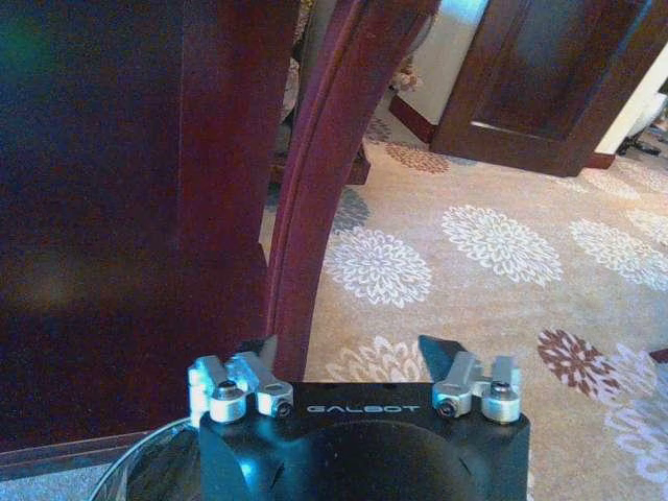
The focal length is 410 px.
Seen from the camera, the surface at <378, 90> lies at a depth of 0.390 metres.
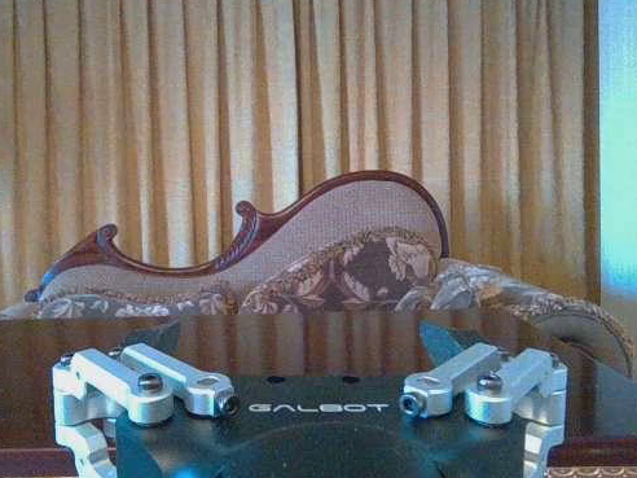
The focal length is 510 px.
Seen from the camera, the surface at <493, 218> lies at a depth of 2.708 metres.
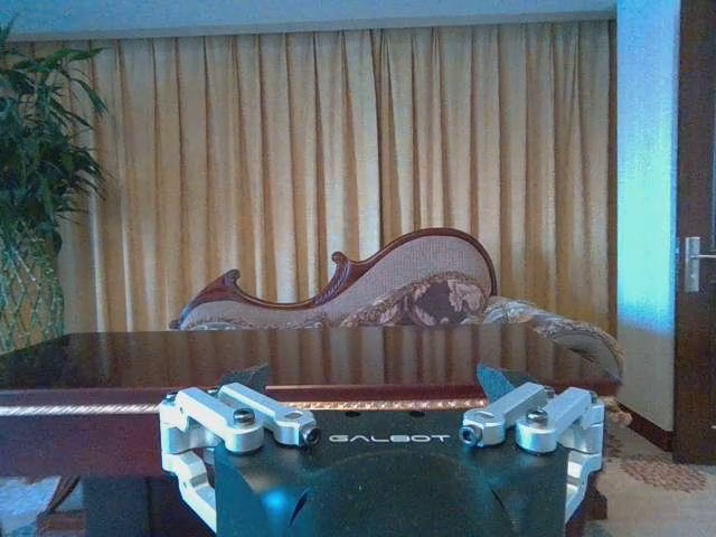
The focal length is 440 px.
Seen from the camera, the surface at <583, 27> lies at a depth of 2.760 metres.
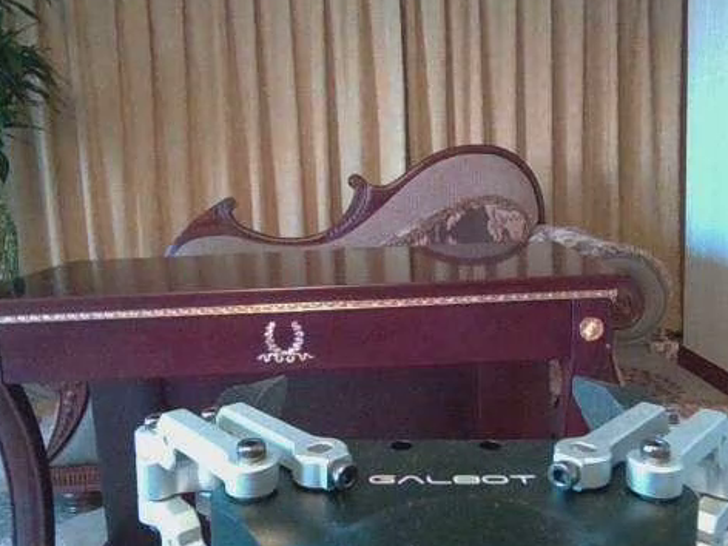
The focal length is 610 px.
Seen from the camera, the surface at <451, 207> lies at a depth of 2.387 metres.
